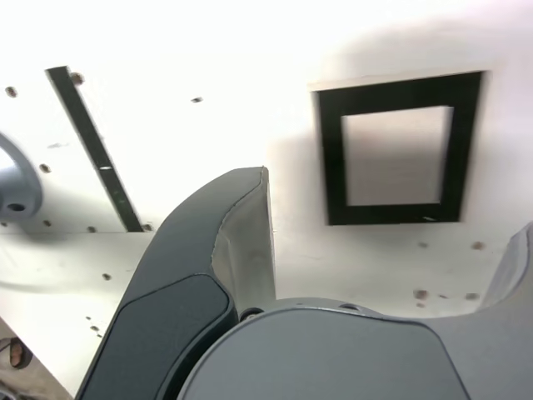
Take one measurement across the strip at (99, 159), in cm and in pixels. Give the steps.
Real size ≈ 14.8 cm
Edges: (55, 67), (134, 231)
Size in pixels = √((134 - 55)² + (231 - 67)²) = 182 px
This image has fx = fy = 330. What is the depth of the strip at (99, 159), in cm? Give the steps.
Distance = focal length × real size / size in pixels = 330 × 14.8 / 182 = 26.8 cm
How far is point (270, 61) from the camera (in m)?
0.20
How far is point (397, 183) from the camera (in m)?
0.23
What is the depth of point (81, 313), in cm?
41.2
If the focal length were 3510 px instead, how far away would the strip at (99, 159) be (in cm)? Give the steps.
Distance = focal length × real size / size in pixels = 3510 × 14.8 / 182 = 285.4 cm
